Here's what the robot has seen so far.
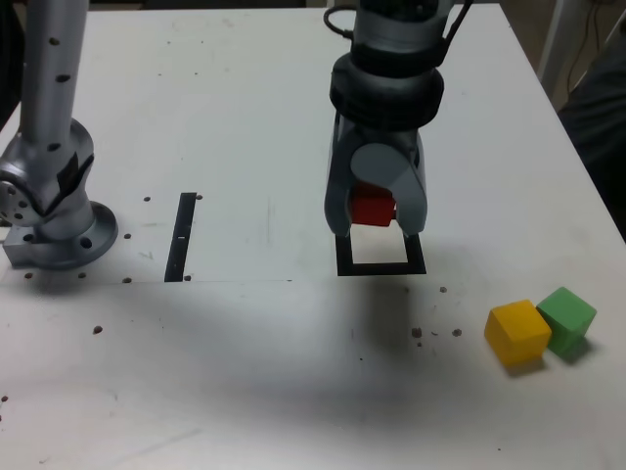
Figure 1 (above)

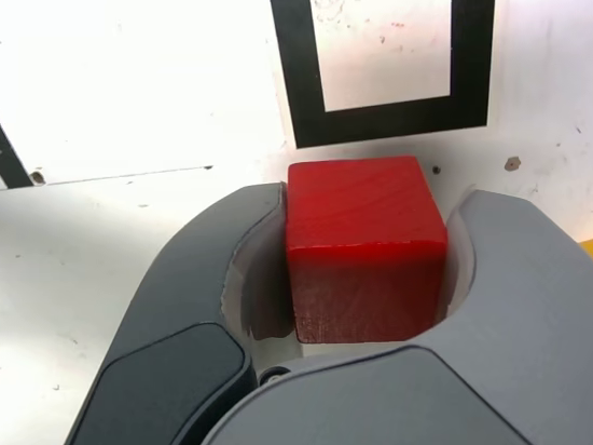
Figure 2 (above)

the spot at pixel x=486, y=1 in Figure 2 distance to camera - 18.4 cm.
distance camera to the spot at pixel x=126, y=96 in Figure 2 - 22.4 cm.
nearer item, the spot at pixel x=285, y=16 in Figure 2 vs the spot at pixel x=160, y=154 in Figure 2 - The spot at pixel x=285, y=16 in Figure 2.
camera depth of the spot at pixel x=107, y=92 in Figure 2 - 22.4 cm.
